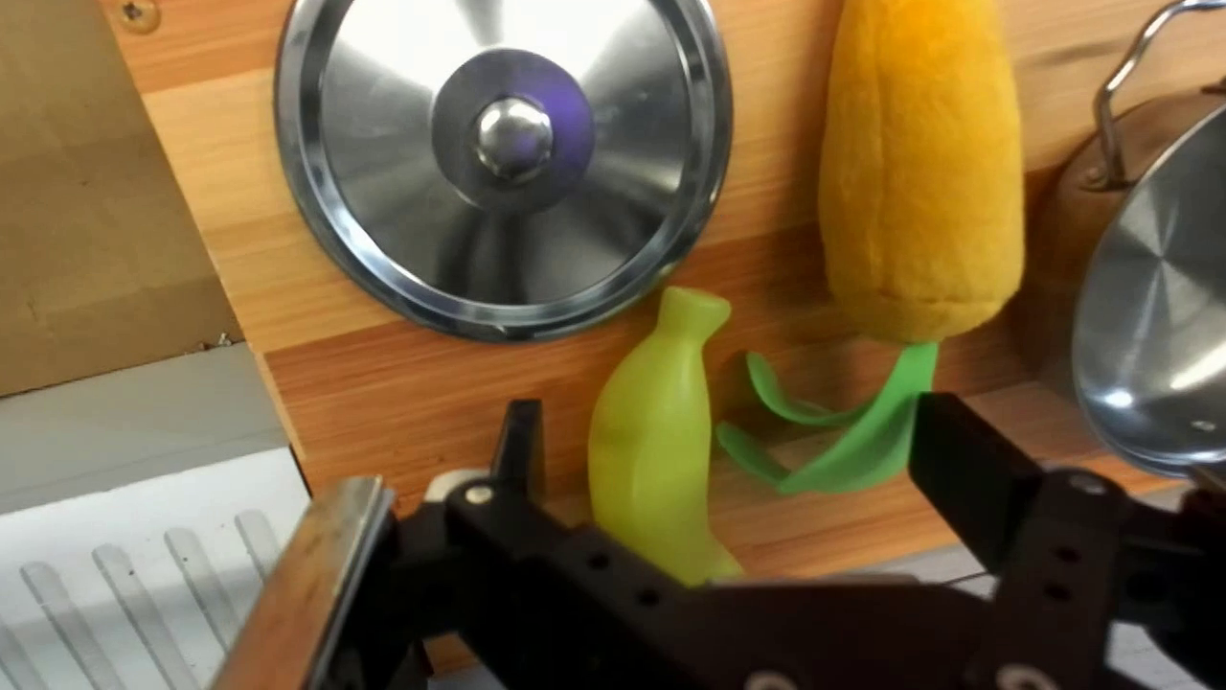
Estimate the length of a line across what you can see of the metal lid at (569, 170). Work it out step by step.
Real size ≈ 10.0 cm
Opposite edges: (284, 170), (724, 170)
Size in pixels = 724 − 284 = 440 px
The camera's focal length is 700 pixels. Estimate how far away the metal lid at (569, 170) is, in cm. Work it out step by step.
Depth = focal length × real size / size in pixels = 700 × 10.0 / 440 = 15.9 cm
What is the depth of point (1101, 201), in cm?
15.8
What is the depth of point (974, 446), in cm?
13.6
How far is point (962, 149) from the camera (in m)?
0.137
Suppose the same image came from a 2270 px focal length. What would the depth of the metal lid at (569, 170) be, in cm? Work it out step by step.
Depth = focal length × real size / size in pixels = 2270 × 10.0 / 440 = 51.6 cm
